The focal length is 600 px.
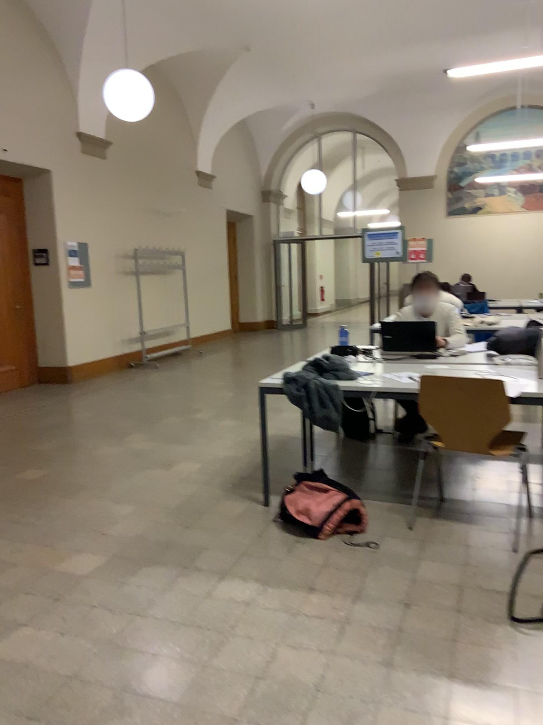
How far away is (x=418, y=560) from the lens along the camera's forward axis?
9.04ft

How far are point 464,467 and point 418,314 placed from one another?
1177mm

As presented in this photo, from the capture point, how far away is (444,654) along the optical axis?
2072 millimetres

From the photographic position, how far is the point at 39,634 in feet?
7.34

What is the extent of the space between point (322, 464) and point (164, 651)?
221 centimetres

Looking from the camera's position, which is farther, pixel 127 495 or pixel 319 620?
pixel 127 495

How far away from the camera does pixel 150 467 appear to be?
414cm

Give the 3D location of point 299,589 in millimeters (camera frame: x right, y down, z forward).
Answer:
(124, 983, 2520)

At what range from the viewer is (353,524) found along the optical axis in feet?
9.97

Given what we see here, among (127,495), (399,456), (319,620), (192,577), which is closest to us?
(319,620)

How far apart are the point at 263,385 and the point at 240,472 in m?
0.91

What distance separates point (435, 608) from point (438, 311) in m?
2.48

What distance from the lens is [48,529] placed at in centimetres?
318

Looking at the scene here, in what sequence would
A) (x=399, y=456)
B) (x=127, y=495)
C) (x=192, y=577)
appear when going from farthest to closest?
(x=399, y=456), (x=127, y=495), (x=192, y=577)

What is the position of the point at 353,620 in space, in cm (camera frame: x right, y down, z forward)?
(32, 101, 229)

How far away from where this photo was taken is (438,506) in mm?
3361

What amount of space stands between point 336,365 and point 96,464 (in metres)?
1.90

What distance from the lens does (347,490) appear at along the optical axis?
3.33 m

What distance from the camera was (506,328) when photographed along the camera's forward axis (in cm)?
400

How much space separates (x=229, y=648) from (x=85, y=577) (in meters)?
0.85

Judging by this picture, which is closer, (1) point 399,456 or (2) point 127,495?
(2) point 127,495

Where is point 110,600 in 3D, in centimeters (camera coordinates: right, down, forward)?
(-66, 101, 246)

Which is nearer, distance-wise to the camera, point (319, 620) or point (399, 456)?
point (319, 620)
